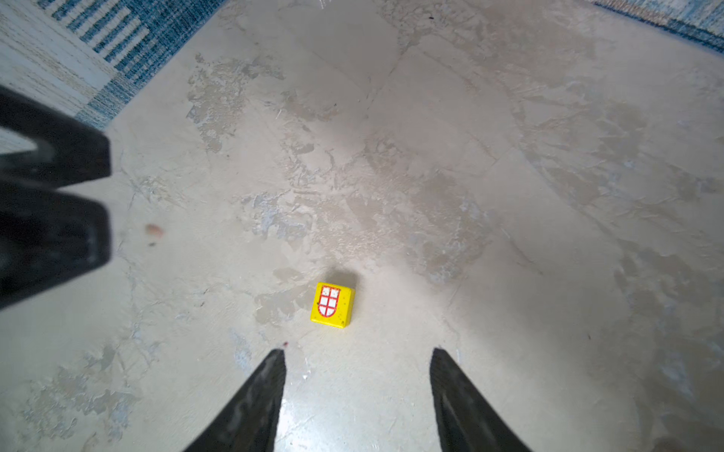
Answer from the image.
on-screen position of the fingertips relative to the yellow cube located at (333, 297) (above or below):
Below
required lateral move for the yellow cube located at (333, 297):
Left
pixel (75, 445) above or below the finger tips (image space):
Below
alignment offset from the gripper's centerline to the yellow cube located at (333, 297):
Left by 1.7 cm / down by 5.4 cm
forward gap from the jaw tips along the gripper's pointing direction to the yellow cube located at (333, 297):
9.4 cm
